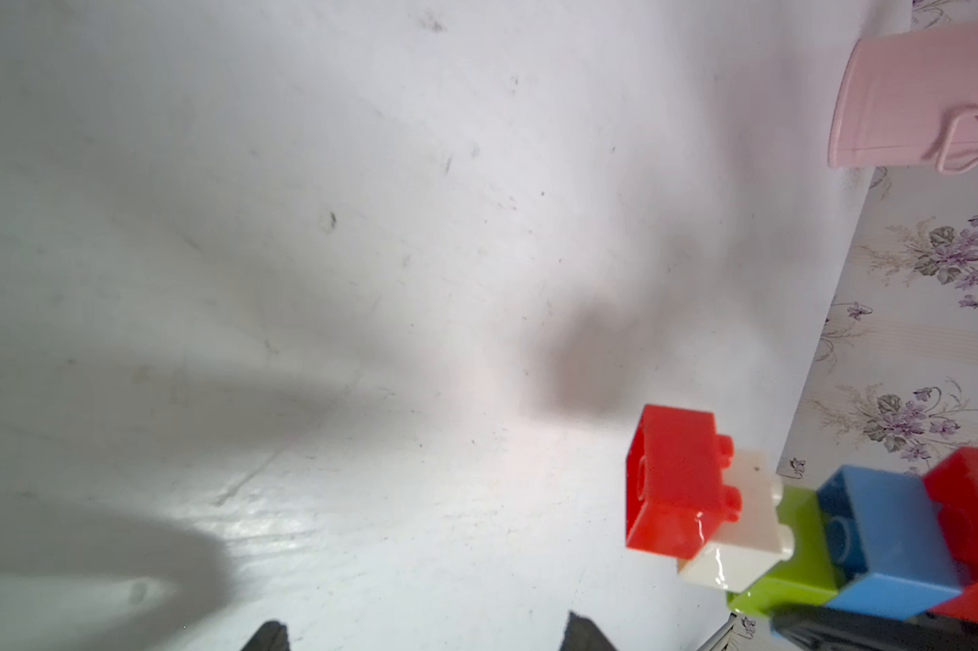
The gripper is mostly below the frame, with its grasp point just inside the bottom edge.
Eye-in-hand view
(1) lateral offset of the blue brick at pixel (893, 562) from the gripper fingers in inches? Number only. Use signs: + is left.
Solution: -4.9
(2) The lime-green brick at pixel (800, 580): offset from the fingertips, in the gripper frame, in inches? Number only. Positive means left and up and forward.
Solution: [-4.3, -1.0, 1.4]
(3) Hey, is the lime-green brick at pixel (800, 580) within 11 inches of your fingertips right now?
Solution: Yep
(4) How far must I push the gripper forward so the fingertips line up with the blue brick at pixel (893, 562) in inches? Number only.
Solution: 1.1
